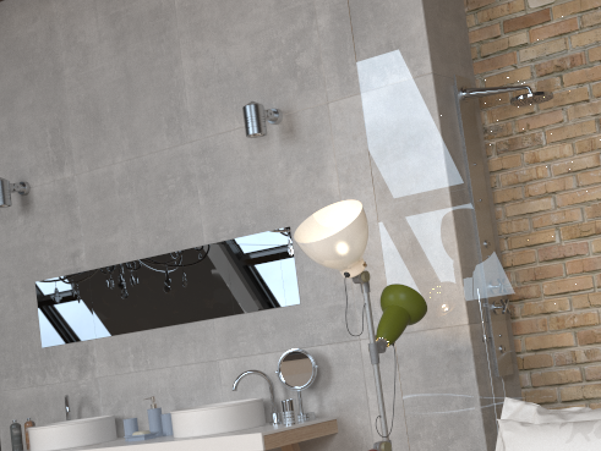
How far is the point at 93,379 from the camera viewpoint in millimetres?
6057

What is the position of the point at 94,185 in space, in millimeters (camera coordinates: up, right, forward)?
(220, -1120, 6078)

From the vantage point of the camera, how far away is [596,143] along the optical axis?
12.1ft

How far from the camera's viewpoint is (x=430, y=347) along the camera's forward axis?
4077 mm

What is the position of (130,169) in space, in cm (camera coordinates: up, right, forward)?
(30, -90, 592)

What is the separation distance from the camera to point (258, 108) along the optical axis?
5158mm

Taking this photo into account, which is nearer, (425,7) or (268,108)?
(425,7)

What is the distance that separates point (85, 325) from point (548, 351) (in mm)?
3093

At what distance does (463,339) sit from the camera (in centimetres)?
399

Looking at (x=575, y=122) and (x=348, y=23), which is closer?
(x=575, y=122)

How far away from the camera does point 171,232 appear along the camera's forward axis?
5732mm

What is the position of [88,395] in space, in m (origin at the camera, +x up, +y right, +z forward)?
(-0.94, -1.16, 6.07)

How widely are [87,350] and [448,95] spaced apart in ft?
9.55

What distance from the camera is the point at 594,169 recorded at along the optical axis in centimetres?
370

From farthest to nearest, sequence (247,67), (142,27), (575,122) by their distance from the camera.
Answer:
(142,27) → (247,67) → (575,122)

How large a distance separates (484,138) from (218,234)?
1.95 m

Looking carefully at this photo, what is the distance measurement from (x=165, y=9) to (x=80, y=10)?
25.3 inches

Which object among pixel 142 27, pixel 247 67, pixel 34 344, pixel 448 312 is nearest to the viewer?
pixel 448 312

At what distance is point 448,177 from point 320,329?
4.53 feet

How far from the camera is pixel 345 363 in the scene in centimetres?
507

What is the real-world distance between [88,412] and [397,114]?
9.30 ft

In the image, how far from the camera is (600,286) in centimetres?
368

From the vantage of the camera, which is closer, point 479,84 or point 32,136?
point 479,84
